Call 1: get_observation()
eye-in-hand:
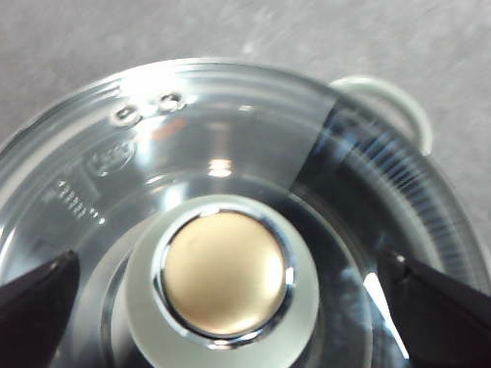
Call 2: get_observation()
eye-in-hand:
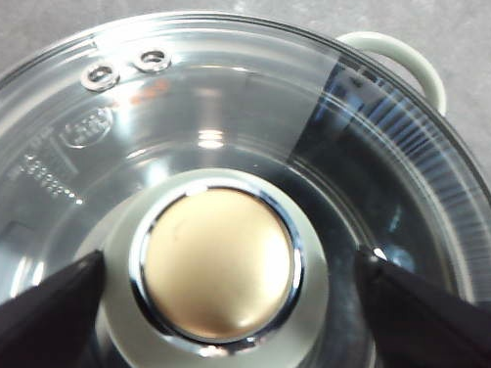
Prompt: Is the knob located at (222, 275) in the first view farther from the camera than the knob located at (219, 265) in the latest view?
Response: yes

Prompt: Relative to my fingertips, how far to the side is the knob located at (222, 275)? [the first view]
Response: left 0.2cm

